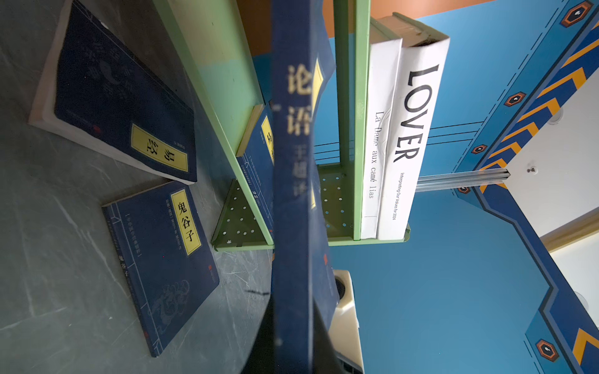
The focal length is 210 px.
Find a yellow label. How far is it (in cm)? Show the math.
Pixel: (146, 143)
Edge pixels: (131, 134), (188, 167)
Size in the image = √((188 − 131)² + (167 − 134)²) = 66 px
Physical size ≈ 8.7 cm
Depth = focal length × physical size / size in the image = 210 × 8.7 / 66 = 27.7 cm
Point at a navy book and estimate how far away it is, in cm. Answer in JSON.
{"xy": [254, 155], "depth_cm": 28.9}
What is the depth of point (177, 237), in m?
0.307
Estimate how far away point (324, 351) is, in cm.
6.4
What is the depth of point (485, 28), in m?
0.468
